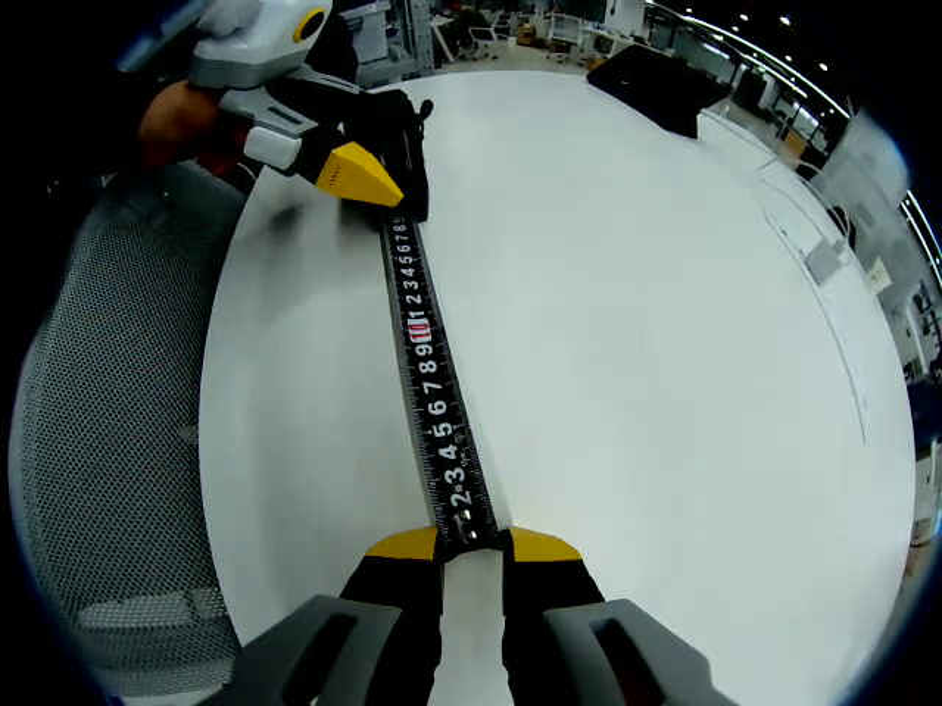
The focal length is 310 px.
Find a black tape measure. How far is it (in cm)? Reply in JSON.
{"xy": [452, 477], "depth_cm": 11.3}
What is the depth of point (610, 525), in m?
0.122
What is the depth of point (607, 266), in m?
0.173
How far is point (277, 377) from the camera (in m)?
0.152
